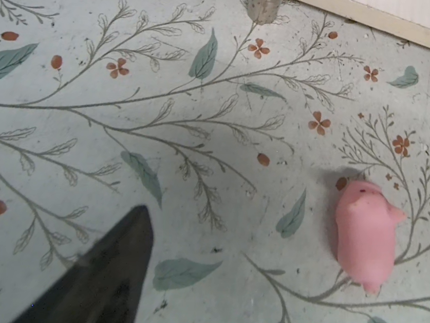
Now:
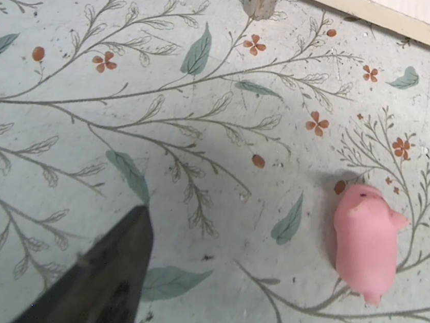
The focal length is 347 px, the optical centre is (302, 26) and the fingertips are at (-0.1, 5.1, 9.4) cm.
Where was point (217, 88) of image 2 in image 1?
[223, 90]
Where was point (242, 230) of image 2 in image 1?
[249, 225]
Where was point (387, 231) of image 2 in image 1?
[385, 224]
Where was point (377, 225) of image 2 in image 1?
[376, 219]
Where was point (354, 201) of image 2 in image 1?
[354, 196]
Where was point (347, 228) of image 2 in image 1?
[348, 222]
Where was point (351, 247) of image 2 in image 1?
[352, 240]
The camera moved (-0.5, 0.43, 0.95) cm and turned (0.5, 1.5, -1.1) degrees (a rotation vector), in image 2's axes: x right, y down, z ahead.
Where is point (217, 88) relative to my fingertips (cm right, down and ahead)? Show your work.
In image 1: (223, 90)
Lens distortion: small
Without the rotation = (223, 90) rotated by (-0.5, -1.5, 1.1) degrees = (212, 92)
Parallax in x = 212 − 217 = -5 px, too small to triangulate
Depth ≈ 20.8 cm
Right of the camera ≈ -5.1 cm
Down from the camera ≈ 3.4 cm
From the fingertips = (right, down, depth) − fingertips = (-5.1, 3.4, 20.8) − (-0.1, 5.1, 9.4) = (-5.0, -1.7, 11.4) cm
Between the fingers? no
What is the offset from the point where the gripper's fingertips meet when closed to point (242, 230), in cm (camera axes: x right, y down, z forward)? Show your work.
In image 1: (249, 225)
Lens distortion: small
Without the rotation = (249, 225) rotated by (-0.5, -1.5, 1.1) degrees = (235, 229)
Parallax in x = 235 − 242 = -7 px, too small to triangulate
Depth ≈ 17.6 cm
Right of the camera ≈ -3.0 cm
Down from the camera ≈ 9.7 cm
From the fingertips = (right, down, depth) − fingertips = (-3.0, 9.7, 17.6) − (-0.1, 5.1, 9.4) = (-2.9, 4.6, 8.2) cm
Between the fingers? no
